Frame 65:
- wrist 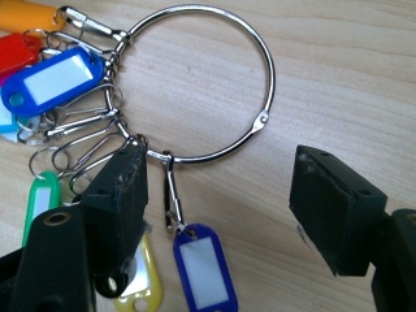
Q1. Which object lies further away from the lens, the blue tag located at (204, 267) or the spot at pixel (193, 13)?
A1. The spot at pixel (193, 13) is further.

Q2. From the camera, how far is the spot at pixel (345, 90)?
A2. That's 0.150 m.

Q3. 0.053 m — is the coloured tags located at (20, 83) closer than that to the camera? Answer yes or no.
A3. no

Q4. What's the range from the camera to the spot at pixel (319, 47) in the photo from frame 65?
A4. Roughly 0.154 m.

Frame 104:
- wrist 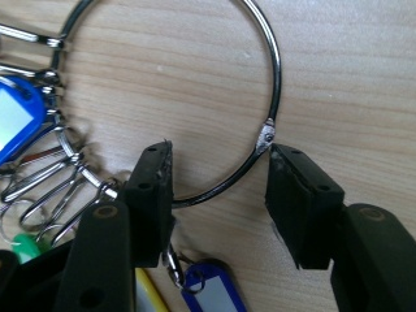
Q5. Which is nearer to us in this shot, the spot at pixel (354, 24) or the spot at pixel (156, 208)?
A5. The closer one is the spot at pixel (156, 208).

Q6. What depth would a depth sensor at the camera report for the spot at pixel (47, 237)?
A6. 0.117 m.

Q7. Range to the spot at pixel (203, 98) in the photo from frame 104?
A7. Depth: 0.108 m.

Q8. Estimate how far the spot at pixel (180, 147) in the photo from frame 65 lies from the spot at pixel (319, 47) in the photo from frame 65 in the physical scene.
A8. Roughly 0.093 m in a straight line.

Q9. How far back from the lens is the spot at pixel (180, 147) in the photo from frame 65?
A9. The depth is 0.141 m.

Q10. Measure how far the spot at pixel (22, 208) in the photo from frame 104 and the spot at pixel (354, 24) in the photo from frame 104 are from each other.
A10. My estimate is 0.149 m.

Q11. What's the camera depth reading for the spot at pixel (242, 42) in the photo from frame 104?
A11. 0.104 m.

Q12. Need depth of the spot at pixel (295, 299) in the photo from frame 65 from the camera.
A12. I'd say 0.129 m.

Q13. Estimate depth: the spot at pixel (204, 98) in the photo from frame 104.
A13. Maybe 0.108 m.

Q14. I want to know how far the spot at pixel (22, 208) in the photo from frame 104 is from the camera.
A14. The spot at pixel (22, 208) in the photo from frame 104 sits about 0.116 m away.

